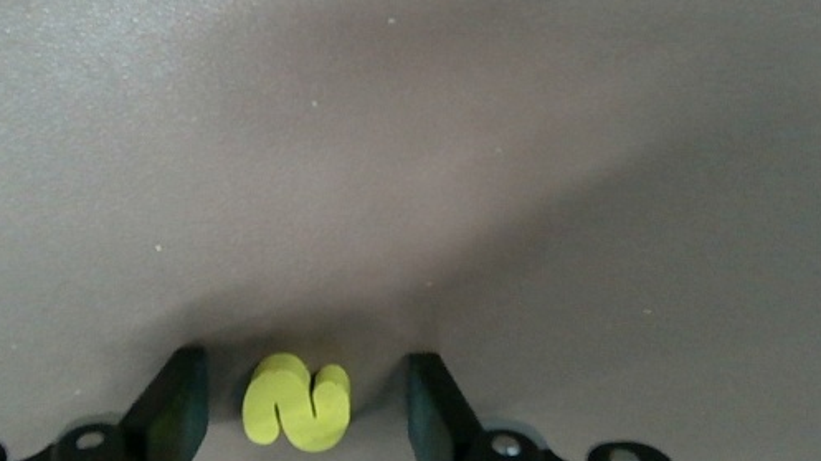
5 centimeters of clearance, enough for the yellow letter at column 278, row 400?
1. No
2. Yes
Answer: 2
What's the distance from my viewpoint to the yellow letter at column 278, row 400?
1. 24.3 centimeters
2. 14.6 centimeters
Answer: 2
